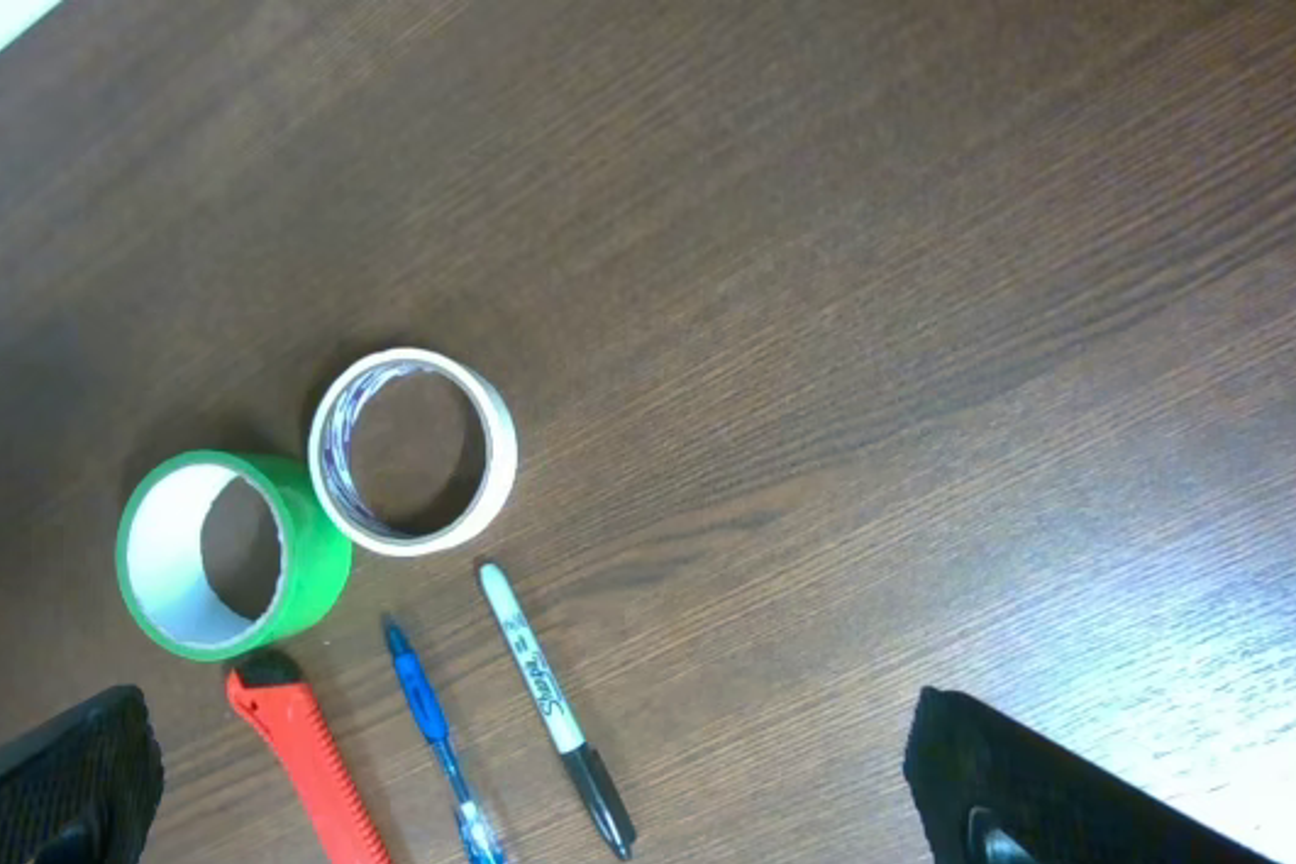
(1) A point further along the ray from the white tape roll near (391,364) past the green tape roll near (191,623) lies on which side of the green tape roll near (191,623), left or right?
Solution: left
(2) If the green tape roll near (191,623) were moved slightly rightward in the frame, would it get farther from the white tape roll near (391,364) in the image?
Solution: no
